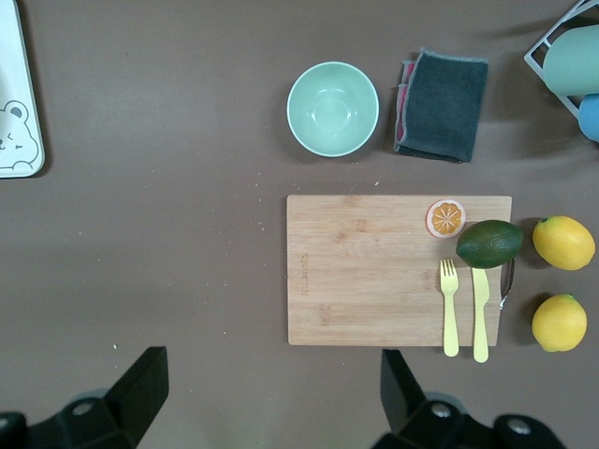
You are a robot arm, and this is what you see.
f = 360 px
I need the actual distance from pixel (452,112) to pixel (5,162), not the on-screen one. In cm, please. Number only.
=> 66.5
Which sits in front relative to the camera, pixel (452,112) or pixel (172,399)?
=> pixel (452,112)
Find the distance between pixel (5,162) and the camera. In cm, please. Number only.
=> 54.5
